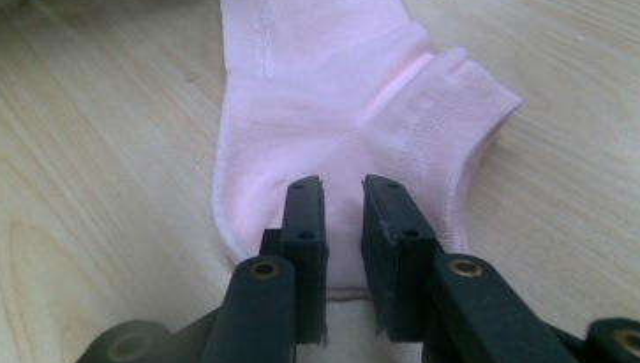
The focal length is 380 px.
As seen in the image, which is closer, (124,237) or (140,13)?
(124,237)

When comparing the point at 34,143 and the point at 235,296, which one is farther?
the point at 34,143

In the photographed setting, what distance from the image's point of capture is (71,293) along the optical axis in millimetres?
110

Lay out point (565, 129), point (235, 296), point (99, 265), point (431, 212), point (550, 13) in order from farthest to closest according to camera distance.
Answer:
1. point (550, 13)
2. point (565, 129)
3. point (99, 265)
4. point (431, 212)
5. point (235, 296)

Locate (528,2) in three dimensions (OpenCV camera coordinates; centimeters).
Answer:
(9.5, -8.1, 17.7)

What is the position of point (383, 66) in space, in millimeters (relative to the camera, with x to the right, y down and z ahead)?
(22, -40, 132)

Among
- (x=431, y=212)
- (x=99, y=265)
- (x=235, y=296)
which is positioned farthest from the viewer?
(x=99, y=265)

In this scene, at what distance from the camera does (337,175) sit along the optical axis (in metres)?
0.106

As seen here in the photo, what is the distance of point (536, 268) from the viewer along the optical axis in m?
0.109

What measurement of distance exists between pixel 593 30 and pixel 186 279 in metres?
0.187

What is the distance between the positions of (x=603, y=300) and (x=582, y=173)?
0.137 feet

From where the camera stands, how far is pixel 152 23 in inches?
7.19

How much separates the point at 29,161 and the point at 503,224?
6.55 inches

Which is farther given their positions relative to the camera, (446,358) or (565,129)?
(565,129)

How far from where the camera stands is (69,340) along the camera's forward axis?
0.337ft

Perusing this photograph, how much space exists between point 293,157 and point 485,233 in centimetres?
6.1

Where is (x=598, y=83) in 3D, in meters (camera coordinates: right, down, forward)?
(0.105, -0.037, 0.147)

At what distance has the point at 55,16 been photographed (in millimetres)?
191

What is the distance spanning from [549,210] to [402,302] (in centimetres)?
7.2

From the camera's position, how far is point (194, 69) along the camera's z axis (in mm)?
163

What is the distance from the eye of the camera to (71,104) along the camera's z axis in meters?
0.155

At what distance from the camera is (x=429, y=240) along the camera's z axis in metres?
0.071

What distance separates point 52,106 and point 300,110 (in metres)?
0.109
